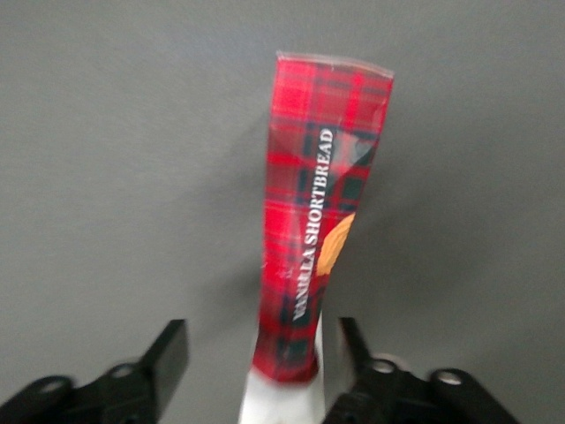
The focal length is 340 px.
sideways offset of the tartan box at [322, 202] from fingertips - 1 inch right.
